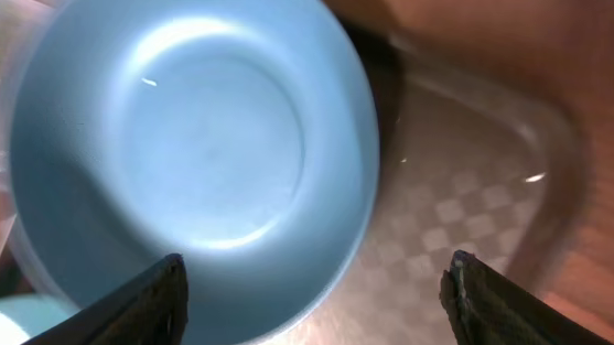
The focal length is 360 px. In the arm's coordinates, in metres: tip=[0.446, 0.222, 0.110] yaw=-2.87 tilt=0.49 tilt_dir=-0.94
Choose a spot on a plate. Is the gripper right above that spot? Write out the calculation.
Plate: at (187, 154)
Where the gripper would land: (340, 232)
Gap right in the image ~ -0.099 m
Gap up in the image ~ 0.037 m
Image right, in the arm's axes = (cos(yaw), sin(yaw)) = (cos(-2.87), sin(-2.87)) = (-0.963, -0.268)
Image up, in the arm's axes = (-sin(yaw), cos(yaw)) = (0.268, -0.963)
Move = gap right * image right + gap up * image up = -0.099 * (-0.963, -0.268) + 0.037 * (0.268, -0.963) = (0.105, -0.009) m
New position = tip + move = (0.446, 0.222) + (0.105, -0.009) = (0.551, 0.213) m
Distance to move = sqrt(0.105**2 + (-0.009)**2) = 0.105 m
Lined up (within 0.02 m)? 0.105 >= 0.02, so no
